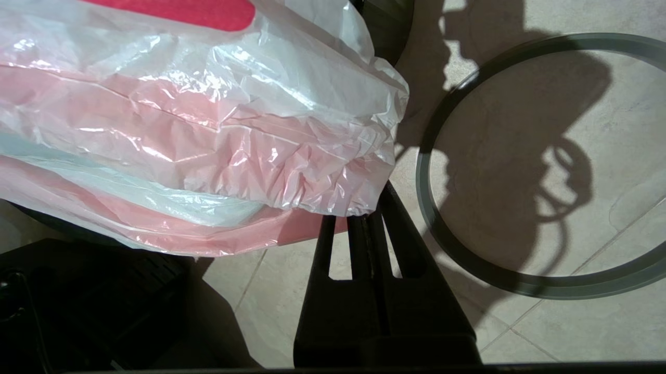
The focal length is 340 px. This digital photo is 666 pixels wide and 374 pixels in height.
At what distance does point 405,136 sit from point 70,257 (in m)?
0.517

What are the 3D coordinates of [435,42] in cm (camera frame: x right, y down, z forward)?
(10.2, -14.1, 32.8)

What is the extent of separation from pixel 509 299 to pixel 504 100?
8.82 inches

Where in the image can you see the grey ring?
[432, 218]

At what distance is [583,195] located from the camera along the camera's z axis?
320mm

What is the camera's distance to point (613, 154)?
11.81 inches

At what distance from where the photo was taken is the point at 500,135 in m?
0.331

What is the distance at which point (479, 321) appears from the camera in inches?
16.01

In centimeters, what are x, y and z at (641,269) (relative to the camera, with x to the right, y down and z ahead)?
(29.6, 8.0, 31.7)

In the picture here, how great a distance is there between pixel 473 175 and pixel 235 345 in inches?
19.33

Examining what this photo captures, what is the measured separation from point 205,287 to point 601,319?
1.782ft

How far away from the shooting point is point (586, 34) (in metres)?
0.281

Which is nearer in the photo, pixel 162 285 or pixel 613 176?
pixel 613 176

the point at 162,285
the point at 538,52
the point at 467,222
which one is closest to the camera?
the point at 538,52

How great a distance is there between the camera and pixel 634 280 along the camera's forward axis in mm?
321

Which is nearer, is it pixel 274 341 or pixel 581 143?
pixel 581 143

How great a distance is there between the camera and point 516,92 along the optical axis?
1.030 feet

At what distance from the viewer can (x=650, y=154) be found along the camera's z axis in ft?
0.951
